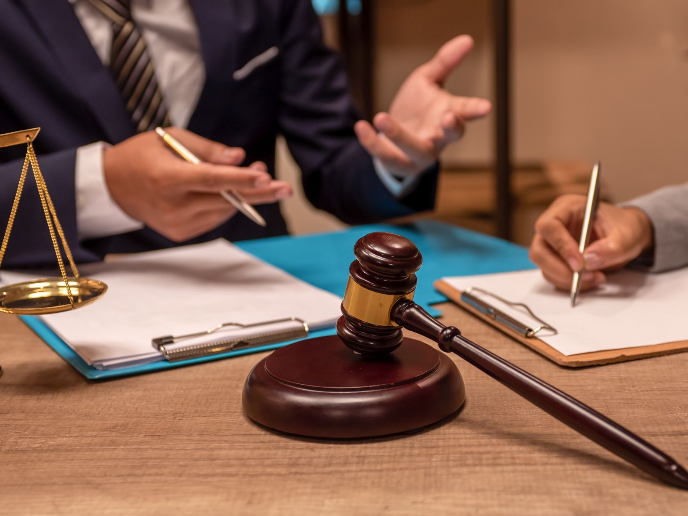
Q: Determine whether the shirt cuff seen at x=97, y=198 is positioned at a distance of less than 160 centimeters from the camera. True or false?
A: true
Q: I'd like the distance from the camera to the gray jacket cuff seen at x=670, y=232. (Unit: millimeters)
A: approximately 815 millimeters
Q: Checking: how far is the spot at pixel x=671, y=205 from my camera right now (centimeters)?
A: approximately 84.3 centimeters
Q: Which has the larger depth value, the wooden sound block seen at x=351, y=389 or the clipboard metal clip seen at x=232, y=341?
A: the clipboard metal clip
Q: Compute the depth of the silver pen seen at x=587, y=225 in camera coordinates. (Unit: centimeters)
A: approximately 77.6 centimeters
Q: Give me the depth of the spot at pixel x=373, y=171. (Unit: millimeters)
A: approximately 1112 millimeters
